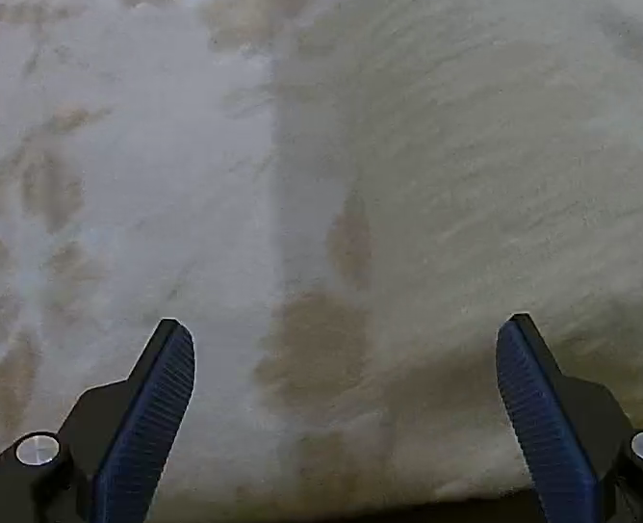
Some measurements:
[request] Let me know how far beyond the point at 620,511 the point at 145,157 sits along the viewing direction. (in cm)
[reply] Around 14.8 centimeters
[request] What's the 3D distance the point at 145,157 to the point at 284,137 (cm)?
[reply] Around 5.5 centimeters
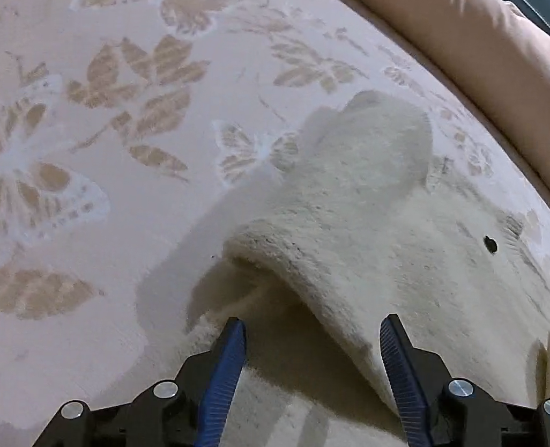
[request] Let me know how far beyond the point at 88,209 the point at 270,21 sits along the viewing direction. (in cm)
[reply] Around 15.6 centimeters
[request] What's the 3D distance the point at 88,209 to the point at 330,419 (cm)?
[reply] Around 14.3 centimeters
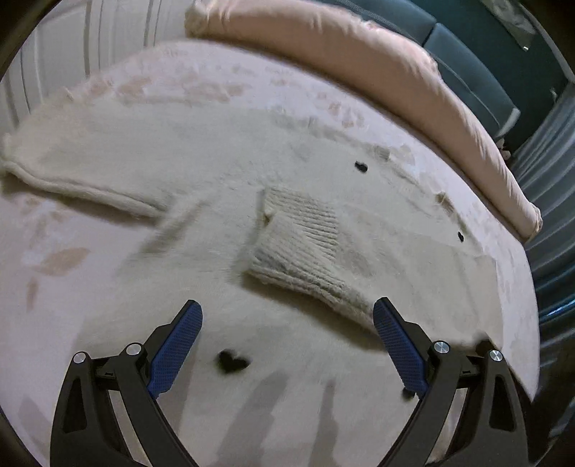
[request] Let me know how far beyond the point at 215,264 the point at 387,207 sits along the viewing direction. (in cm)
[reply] Around 10.6 centimeters
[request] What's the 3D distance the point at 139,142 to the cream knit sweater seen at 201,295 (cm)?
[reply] Around 16.8 centimeters
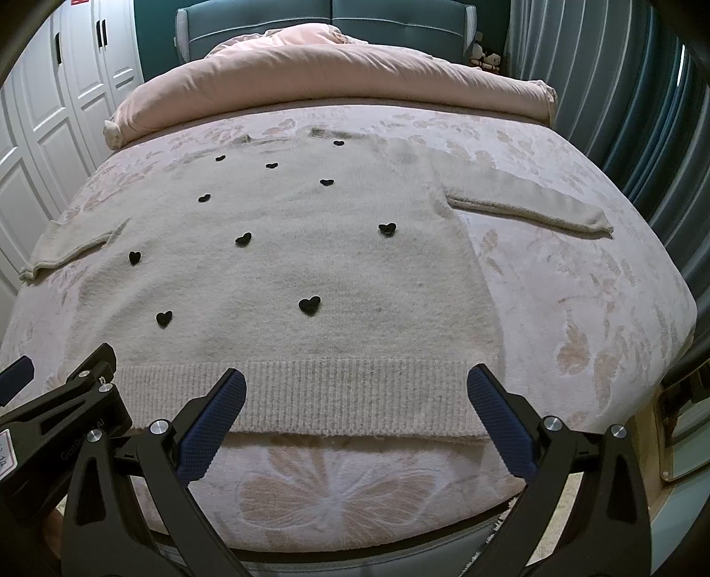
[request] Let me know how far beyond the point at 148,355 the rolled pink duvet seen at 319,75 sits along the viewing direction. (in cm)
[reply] Around 39.8 centimeters
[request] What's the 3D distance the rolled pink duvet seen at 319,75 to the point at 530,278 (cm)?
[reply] Around 74.6 centimeters
